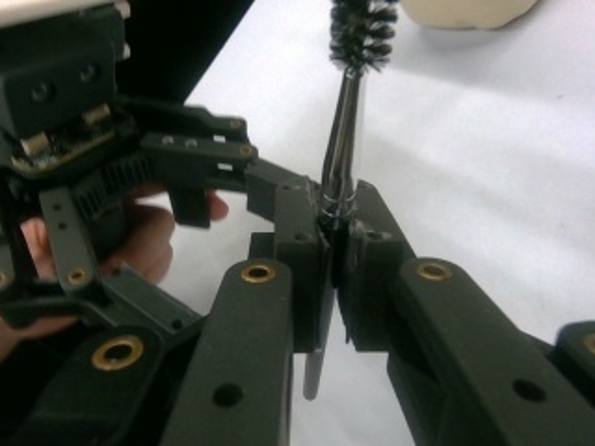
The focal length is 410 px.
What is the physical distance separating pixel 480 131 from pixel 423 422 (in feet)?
0.552

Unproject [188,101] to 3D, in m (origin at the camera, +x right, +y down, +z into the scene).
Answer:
(-0.124, -0.139, 0.458)

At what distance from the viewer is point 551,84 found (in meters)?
0.186

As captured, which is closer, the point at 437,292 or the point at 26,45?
the point at 437,292

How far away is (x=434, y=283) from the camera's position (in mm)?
72

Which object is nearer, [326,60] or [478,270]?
[478,270]

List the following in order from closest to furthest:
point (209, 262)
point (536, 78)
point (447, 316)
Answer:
point (447, 316) < point (536, 78) < point (209, 262)

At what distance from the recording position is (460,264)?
7.05 inches

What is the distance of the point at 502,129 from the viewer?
19.3 centimetres

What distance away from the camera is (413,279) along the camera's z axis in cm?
7.3

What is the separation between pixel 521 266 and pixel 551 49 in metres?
0.111

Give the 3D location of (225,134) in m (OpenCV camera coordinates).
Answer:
(-0.032, -0.039, 0.180)

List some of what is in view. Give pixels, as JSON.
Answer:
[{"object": "shiny metal stem", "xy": [341, 138]}]

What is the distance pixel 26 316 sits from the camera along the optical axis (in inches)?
4.93

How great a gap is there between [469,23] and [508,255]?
13.3cm

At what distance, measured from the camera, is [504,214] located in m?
0.175

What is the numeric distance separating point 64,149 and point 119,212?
45 millimetres

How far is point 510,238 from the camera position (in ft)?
0.556
